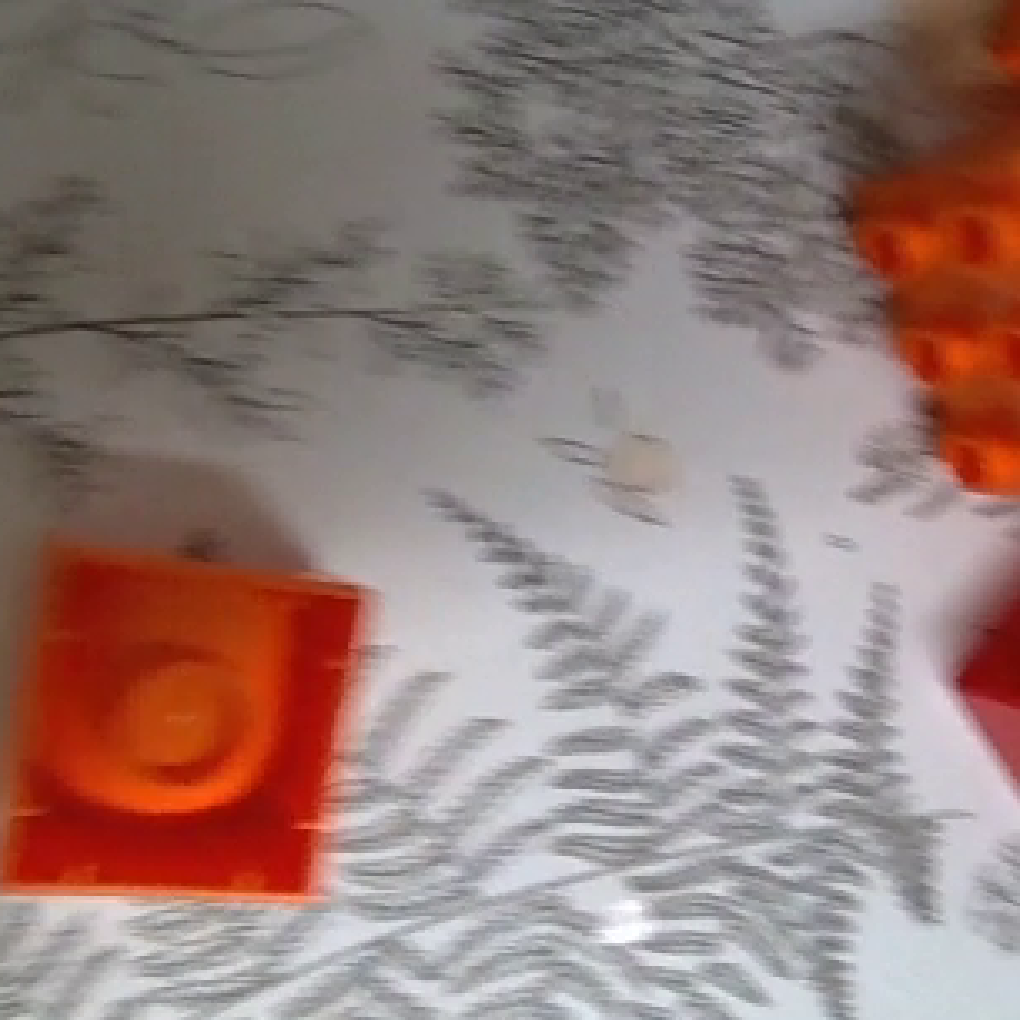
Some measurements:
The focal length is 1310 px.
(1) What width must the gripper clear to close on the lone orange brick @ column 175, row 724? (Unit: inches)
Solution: The lone orange brick @ column 175, row 724: about 1.2 in.
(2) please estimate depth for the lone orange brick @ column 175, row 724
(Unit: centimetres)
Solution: It's about 12.6 cm away.
